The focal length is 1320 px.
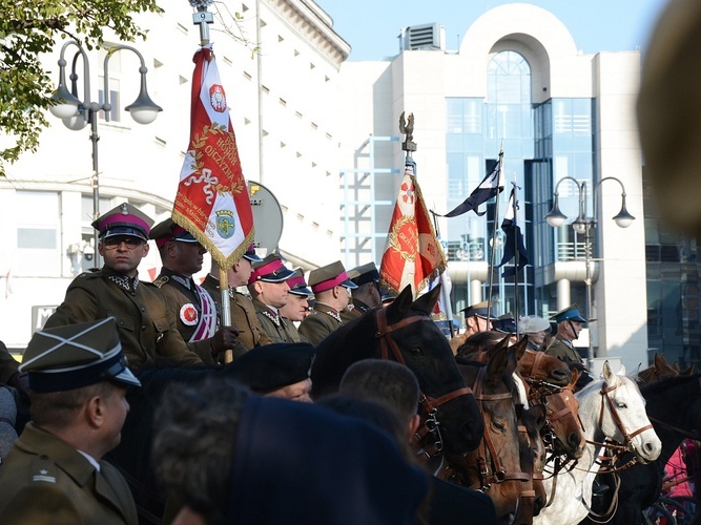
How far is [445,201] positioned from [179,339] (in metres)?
67.5

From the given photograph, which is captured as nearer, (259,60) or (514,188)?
(514,188)

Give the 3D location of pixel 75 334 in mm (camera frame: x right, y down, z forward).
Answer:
(-850, 222, 4080)

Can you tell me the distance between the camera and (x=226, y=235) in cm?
895

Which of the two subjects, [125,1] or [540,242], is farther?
[540,242]

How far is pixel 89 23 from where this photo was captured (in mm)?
14785

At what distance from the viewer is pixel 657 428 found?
14.0 metres

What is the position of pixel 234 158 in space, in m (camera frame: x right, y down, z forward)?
(-0.83, -0.75, 9.45)

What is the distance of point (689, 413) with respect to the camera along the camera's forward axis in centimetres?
1432

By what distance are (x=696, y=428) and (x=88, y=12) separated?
1414cm

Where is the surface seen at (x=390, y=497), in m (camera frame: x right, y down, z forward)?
(0.05, 0.31, 1.75)

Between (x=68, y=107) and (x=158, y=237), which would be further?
(x=68, y=107)

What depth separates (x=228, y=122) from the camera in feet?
31.4

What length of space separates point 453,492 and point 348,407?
5.35ft

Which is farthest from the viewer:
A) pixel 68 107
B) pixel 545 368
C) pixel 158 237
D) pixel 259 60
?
pixel 259 60

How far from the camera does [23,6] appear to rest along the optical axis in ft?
45.5

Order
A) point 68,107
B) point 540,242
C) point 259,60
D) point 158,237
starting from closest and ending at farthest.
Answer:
point 158,237
point 68,107
point 259,60
point 540,242

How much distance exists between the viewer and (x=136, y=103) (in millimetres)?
19397

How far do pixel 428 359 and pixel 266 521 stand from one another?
18.5ft

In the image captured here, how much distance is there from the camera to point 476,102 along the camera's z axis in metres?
77.9

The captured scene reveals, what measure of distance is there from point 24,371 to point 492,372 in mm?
5640

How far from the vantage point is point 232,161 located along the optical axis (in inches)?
369

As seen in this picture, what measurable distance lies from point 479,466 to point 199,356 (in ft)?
7.39
